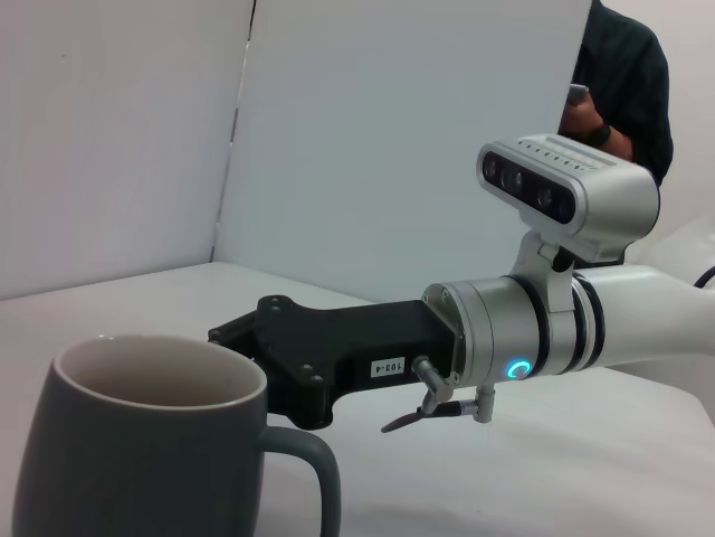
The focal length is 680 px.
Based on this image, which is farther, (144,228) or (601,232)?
(144,228)

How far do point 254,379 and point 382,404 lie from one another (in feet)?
0.883

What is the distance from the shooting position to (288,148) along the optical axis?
2.941ft

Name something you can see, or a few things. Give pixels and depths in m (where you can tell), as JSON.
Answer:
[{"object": "person", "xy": [620, 101]}, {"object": "cup", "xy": [145, 448], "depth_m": 0.224}]

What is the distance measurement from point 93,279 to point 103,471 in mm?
511

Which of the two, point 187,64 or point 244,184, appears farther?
point 244,184

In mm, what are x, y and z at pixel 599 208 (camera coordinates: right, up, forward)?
(106, 27, 293)

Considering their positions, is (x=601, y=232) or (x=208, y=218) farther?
(x=208, y=218)

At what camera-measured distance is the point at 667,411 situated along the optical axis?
0.657 meters

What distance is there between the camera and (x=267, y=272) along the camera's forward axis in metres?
0.936

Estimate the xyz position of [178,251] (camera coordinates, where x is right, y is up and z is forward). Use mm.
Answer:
(-214, 25, 848)

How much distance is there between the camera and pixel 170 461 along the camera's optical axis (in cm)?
22.7

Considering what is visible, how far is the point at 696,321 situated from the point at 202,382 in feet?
0.849

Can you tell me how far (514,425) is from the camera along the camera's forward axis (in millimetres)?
536

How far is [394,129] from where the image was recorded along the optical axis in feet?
2.777

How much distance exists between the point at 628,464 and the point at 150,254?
545 millimetres

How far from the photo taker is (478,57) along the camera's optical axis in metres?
0.802

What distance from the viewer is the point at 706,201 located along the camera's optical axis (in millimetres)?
1411
